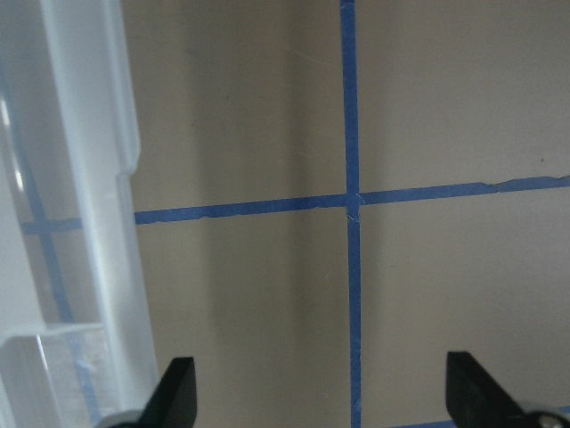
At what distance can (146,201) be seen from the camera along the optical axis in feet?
1.020

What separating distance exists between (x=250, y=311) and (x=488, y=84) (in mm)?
254

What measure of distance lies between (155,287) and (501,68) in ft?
1.017

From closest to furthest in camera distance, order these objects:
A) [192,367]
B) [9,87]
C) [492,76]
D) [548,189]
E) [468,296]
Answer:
[192,367], [9,87], [492,76], [548,189], [468,296]

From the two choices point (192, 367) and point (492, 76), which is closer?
point (192, 367)

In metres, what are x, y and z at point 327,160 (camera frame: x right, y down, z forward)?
(0.030, -0.040, 0.310)

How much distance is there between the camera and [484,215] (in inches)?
13.13

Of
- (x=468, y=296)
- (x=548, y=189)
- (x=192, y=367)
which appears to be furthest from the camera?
(x=468, y=296)

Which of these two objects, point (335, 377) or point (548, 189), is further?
point (335, 377)

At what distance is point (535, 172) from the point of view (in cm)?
32.4

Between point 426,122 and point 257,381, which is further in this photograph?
point 257,381

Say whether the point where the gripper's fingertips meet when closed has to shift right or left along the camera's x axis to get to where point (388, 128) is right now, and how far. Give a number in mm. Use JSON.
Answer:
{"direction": "right", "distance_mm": 63}

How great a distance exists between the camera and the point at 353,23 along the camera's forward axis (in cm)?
28.0

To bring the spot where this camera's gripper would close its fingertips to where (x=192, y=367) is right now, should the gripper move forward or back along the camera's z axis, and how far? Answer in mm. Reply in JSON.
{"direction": "back", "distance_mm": 18}

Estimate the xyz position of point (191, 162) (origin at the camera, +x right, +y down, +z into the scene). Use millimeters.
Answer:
(-70, -38, 304)

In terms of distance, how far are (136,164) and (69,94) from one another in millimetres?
63

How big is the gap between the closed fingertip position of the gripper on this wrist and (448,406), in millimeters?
48

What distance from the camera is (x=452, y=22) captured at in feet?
0.933

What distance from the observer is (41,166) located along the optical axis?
0.972ft

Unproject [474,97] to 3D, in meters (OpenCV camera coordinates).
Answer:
(0.137, -0.085, 0.302)

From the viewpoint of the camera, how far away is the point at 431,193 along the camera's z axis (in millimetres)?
324

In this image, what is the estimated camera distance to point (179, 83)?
28.5cm

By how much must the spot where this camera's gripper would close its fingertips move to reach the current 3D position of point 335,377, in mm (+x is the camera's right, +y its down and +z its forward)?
(32, 91, 216)

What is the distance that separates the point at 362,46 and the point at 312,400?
305 mm

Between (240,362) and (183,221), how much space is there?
0.454 feet

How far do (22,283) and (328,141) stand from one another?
262 mm

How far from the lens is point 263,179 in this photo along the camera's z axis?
0.312 metres
